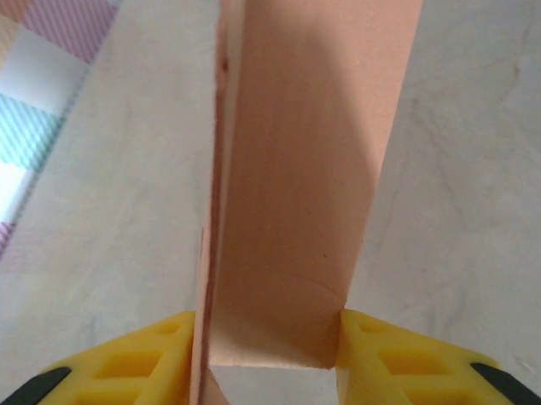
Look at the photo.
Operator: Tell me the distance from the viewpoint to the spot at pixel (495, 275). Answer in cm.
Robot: 17.8
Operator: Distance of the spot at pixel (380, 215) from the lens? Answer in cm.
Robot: 21.5
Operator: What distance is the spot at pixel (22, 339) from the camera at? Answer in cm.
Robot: 39.9
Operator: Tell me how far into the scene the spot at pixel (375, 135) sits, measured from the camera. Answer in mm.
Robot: 80
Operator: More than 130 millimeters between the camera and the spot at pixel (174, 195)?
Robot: Yes.
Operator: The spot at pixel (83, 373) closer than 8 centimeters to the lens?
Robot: Yes.
